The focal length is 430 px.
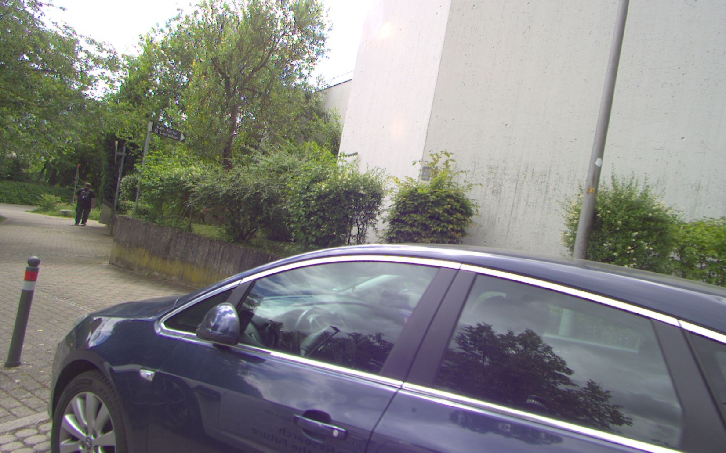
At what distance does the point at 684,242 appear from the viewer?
182 inches

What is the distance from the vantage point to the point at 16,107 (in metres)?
9.86

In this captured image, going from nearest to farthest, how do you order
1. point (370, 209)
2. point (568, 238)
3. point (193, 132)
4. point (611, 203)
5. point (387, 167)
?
point (611, 203) < point (568, 238) < point (370, 209) < point (387, 167) < point (193, 132)

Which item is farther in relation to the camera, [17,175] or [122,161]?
[17,175]

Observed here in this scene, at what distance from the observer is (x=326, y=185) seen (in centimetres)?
631

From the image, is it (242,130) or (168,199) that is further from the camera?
(242,130)

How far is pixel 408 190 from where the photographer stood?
598cm

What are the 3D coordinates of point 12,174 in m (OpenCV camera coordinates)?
(-23.31, -3.29, 30.17)

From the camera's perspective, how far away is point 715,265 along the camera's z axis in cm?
442

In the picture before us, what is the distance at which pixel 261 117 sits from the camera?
13.5 m

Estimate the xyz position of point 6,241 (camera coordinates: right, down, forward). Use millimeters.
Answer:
(-8505, 354, 10788)

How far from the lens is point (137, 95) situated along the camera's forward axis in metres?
16.2

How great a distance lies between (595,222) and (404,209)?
239 centimetres

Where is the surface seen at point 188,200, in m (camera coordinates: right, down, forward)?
(-3.40, -0.49, 8.64)

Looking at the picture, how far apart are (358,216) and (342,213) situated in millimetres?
254

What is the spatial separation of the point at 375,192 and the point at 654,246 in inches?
141

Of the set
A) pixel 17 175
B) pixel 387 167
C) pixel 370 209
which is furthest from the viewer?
pixel 17 175

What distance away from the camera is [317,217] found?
633 cm

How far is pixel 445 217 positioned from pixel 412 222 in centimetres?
45

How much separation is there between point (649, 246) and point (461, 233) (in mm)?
2238

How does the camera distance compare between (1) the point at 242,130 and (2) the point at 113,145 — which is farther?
(2) the point at 113,145

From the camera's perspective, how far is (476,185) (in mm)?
6171

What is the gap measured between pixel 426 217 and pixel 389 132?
2.75m
